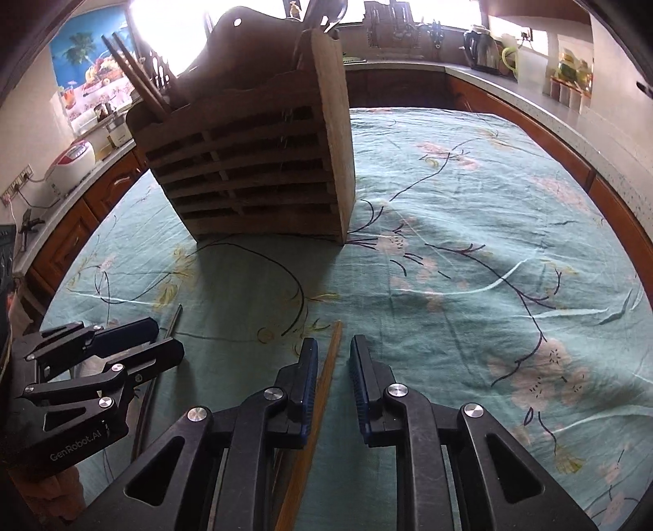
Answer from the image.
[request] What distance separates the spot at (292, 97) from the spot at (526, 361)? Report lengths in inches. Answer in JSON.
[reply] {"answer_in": 6.6}
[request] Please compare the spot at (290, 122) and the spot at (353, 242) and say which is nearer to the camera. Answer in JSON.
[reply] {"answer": "spot at (290, 122)"}
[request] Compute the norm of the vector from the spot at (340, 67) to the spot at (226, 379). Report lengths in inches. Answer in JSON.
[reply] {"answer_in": 7.3}
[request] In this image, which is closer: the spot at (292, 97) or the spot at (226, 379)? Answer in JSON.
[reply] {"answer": "spot at (292, 97)"}
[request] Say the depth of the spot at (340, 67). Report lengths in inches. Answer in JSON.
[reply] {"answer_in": 4.2}
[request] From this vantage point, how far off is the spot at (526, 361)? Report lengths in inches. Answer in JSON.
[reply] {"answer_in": 3.6}
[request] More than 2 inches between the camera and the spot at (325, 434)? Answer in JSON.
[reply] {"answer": true}
